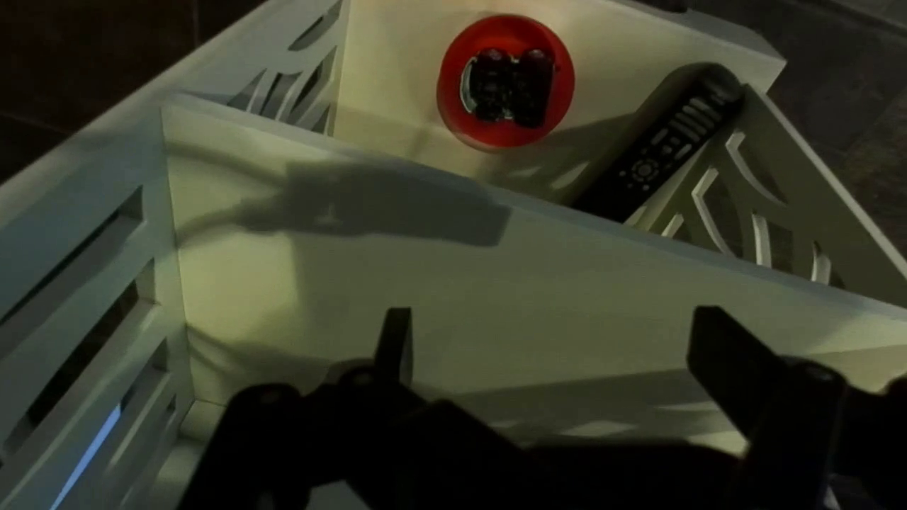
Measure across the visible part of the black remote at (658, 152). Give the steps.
Physical size ≈ 5.3 cm
Edges: (640, 134), (677, 170)
Size in pixels = √((677 - 640)² + (170 - 134)²) = 52 px
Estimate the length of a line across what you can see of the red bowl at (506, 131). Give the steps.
Physical size ≈ 12.1 cm
Edges: (437, 81), (574, 81)
Size in pixels = 574 - 437 = 137 px
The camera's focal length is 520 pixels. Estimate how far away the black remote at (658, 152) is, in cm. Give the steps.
Depth = focal length · physical size / size in pixels = 520 · 5.3 / 52 = 53.0 cm
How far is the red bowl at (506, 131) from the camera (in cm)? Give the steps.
Depth = focal length · physical size / size in pixels = 520 · 12.1 / 137 = 45.9 cm
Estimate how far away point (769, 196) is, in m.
0.414
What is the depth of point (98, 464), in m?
0.239
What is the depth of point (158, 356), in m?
0.279
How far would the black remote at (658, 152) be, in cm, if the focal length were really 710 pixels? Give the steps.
Depth = focal length · physical size / size in pixels = 710 · 5.3 / 52 = 72.4 cm
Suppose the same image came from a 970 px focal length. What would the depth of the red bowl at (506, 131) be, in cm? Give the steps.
Depth = focal length · physical size / size in pixels = 970 · 12.1 / 137 = 85.7 cm
